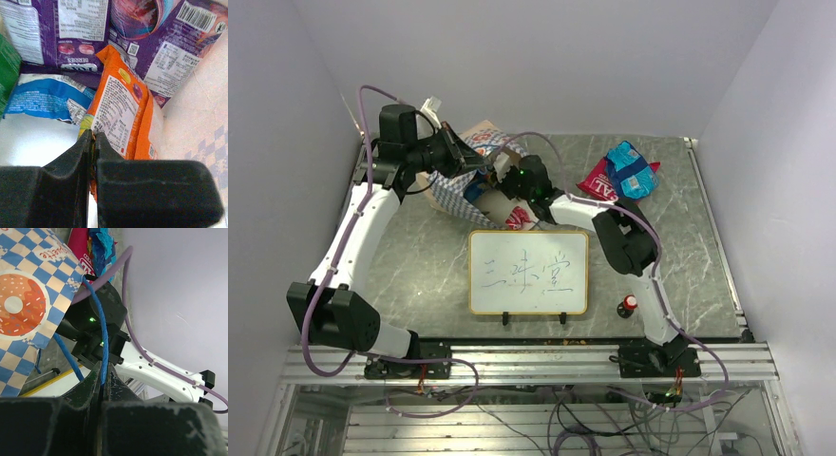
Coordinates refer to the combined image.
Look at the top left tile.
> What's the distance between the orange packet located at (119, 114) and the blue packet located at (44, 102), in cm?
It's about 8.1 cm.
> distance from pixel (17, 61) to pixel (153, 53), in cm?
My estimate is 15.7 cm.
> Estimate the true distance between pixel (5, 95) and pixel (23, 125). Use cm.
It's about 3.8 cm.
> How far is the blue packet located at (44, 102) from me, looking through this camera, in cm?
Approximately 19.3 cm.
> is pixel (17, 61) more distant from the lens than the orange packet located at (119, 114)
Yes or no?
Yes.
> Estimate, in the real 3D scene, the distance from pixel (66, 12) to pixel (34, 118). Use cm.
The distance is about 12.1 cm.
